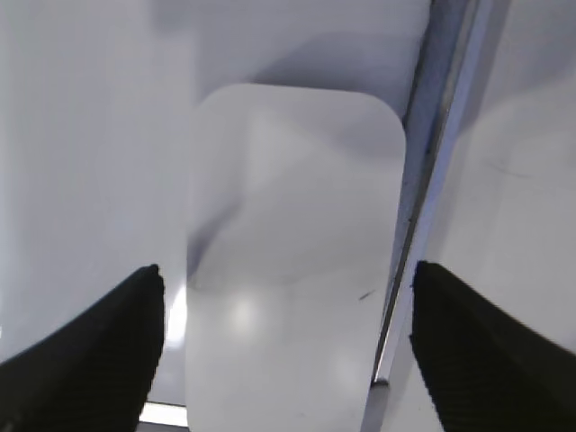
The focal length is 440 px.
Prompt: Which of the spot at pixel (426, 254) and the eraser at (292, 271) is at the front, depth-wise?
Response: The eraser at (292, 271)

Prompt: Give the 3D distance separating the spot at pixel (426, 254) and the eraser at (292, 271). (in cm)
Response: 6.9 cm

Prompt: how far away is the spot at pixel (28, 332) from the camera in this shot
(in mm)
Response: 187 mm

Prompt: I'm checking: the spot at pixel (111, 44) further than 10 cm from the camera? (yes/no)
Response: Yes

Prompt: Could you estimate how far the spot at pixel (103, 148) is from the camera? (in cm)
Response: 16.1 cm

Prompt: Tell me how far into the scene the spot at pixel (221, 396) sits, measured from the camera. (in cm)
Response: 15.6 cm

